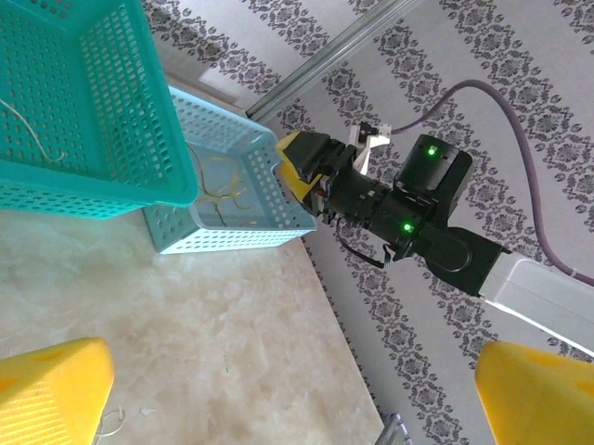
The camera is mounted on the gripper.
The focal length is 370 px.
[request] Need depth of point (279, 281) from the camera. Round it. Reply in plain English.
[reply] I'd estimate 61 cm.
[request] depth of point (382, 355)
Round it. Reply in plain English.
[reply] 74 cm.
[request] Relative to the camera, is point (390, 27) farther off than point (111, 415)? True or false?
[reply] True
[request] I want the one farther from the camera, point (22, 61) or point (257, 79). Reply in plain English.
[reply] Point (257, 79), it's more distant.
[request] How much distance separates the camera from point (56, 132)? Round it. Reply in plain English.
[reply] The depth is 39 cm.
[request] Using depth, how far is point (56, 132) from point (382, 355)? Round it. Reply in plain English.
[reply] That's roughly 67 cm.
